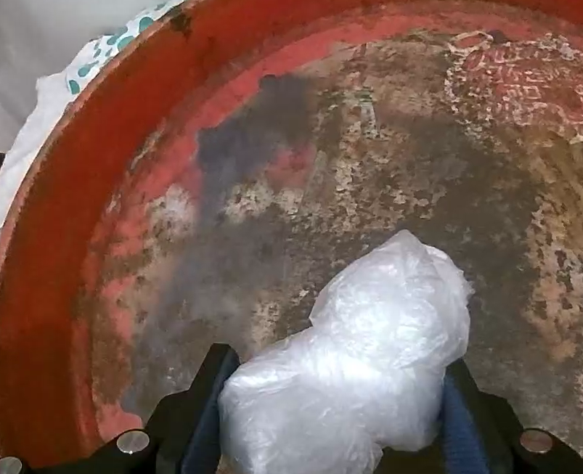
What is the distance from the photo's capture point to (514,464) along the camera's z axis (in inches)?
2.55

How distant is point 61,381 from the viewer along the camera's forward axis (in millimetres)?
141

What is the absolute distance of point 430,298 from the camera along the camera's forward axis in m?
0.093

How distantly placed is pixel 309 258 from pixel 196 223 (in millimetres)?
47

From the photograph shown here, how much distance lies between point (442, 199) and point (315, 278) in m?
0.052

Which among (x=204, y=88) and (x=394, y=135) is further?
(x=204, y=88)

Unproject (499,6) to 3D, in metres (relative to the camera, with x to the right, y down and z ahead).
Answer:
(0.104, -0.119, 0.189)

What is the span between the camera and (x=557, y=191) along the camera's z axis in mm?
140

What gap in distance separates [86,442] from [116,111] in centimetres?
13.2

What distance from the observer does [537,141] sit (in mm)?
152

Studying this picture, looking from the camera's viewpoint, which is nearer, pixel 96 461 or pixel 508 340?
pixel 96 461

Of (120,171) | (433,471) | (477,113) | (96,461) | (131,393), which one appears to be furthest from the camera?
(120,171)

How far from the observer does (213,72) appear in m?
0.201

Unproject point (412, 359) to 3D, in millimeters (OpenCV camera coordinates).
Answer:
(26, 26, 91)

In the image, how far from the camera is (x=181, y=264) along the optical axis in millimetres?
161

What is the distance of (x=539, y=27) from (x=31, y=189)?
238 mm

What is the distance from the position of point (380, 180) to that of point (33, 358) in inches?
5.52

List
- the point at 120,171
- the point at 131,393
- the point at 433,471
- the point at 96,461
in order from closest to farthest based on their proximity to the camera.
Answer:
the point at 96,461
the point at 433,471
the point at 131,393
the point at 120,171

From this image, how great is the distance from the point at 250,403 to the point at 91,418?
84 millimetres

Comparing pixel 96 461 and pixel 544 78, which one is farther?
pixel 544 78

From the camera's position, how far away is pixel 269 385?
0.307ft

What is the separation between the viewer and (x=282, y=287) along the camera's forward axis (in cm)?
14.7

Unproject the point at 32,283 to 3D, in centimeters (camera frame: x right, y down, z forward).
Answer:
(-9.5, 1.7, 14.4)
